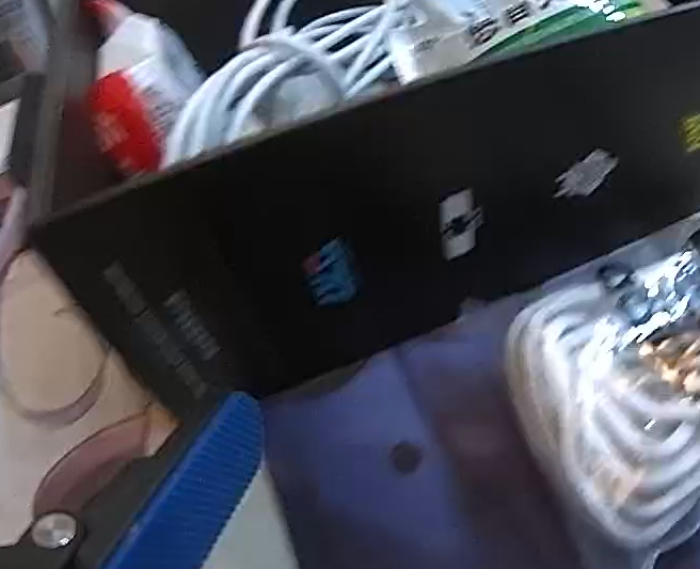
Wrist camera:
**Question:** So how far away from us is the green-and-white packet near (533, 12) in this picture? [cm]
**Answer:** 15.2

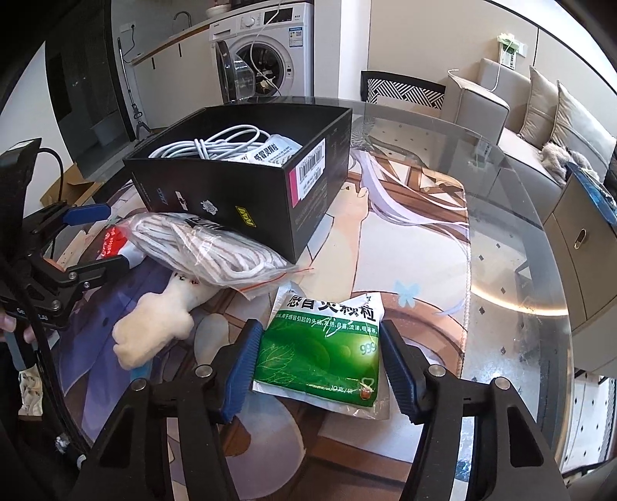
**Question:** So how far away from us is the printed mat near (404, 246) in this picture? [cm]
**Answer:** 17.0

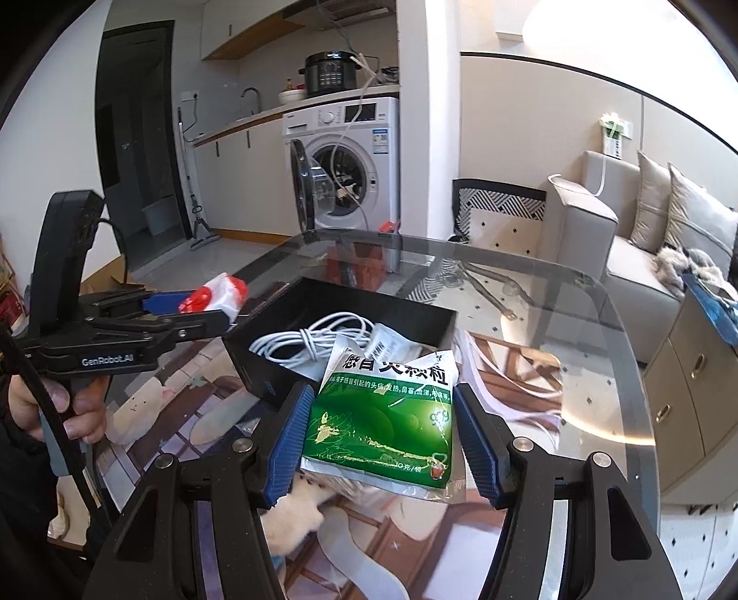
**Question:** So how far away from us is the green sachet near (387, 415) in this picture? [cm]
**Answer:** 9.7

